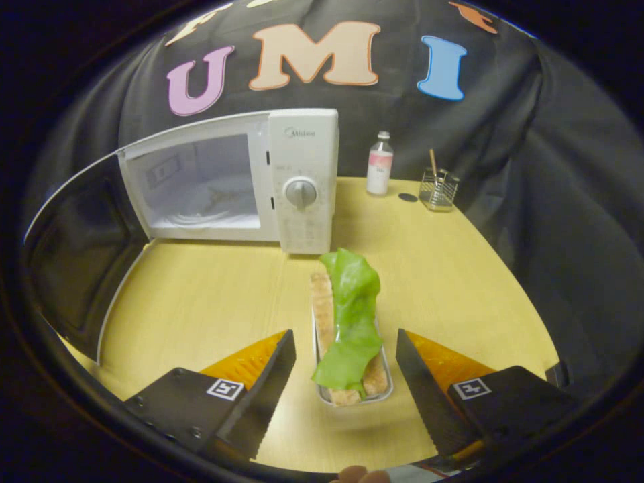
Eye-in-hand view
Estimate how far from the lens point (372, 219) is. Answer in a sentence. The range from the camera to point (372, 219) is 44.9 cm.
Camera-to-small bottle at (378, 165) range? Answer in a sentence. The estimated depth of the small bottle at (378, 165) from the camera is 47.8 cm.
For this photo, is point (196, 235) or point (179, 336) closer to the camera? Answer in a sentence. For point (196, 235) versus point (179, 336), closer to the camera is point (179, 336).
